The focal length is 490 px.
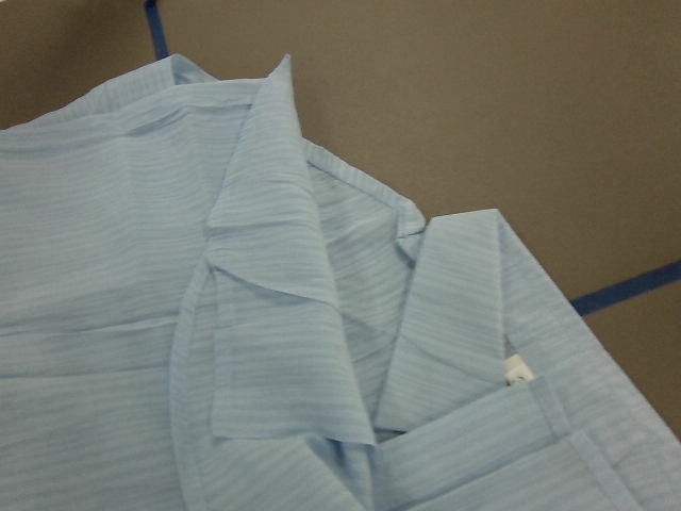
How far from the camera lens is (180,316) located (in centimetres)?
26.3

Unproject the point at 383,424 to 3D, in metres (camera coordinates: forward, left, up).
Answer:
(0.230, -0.019, -0.080)

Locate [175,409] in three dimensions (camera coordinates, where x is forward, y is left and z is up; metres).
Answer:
(0.236, 0.080, -0.075)

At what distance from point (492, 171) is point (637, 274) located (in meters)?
0.10

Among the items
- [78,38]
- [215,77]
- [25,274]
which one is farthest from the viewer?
[78,38]

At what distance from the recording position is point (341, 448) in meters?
0.23

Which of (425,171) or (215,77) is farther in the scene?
(215,77)

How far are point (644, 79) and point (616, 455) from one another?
0.25 meters

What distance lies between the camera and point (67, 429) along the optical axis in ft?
0.76

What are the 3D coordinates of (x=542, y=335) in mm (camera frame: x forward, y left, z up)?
(247, -100, -41)

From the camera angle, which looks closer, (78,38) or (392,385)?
(392,385)

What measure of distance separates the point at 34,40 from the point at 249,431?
352 millimetres

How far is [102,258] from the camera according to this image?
283 mm

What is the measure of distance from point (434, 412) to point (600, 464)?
75 millimetres

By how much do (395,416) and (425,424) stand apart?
1.4cm

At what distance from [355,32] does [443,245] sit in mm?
195

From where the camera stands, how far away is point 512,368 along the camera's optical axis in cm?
24.0

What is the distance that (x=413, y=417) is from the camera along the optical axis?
0.23 m

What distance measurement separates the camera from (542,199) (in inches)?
11.45

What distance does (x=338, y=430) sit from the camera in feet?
0.75

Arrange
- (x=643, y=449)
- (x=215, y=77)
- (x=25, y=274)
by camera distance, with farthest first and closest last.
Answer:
(x=215, y=77), (x=25, y=274), (x=643, y=449)

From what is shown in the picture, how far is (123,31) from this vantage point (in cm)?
38.3

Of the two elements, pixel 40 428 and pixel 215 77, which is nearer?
pixel 40 428
